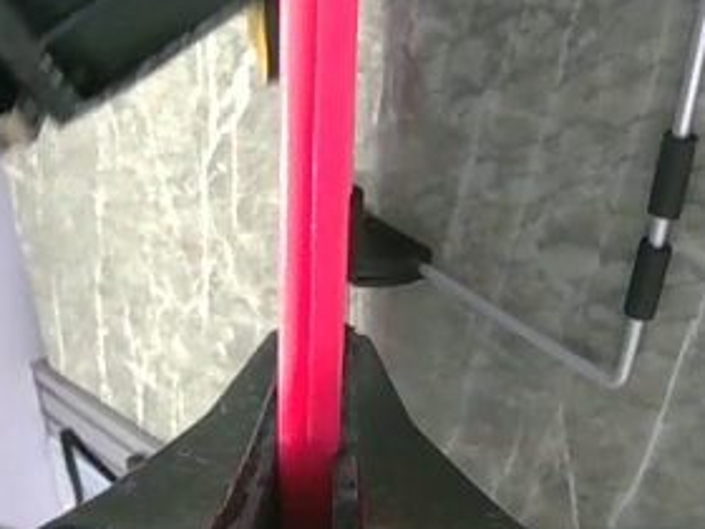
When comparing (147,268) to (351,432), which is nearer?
(351,432)

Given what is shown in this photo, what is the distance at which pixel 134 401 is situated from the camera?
725 millimetres

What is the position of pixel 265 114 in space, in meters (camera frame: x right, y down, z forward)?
(-0.041, -0.072, 0.470)

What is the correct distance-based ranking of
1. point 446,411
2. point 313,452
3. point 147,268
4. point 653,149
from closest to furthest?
point 313,452, point 653,149, point 446,411, point 147,268

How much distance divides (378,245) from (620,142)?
12.5 centimetres

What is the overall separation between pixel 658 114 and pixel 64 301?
0.58 meters

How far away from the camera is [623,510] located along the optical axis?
362 mm

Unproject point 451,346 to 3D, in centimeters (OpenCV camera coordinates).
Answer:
(4.1, 3.4, 41.2)

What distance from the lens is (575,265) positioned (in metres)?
0.34

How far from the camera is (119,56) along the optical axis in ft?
0.90

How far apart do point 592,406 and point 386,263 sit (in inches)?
3.94

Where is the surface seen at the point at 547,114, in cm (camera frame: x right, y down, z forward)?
(6.6, -5.1, 33.3)

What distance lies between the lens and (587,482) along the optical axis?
1.221ft

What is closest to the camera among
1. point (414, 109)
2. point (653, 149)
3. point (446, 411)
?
point (653, 149)

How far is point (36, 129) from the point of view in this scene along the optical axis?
0.27 m

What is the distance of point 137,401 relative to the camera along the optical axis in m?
0.72

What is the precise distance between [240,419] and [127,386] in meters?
0.65

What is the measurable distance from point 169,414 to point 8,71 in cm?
45.1

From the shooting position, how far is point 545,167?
34.1 centimetres

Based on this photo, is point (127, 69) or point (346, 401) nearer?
point (346, 401)

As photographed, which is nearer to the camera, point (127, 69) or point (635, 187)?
point (127, 69)

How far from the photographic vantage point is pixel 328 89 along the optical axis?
8.2 cm

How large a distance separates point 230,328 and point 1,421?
16.30 inches
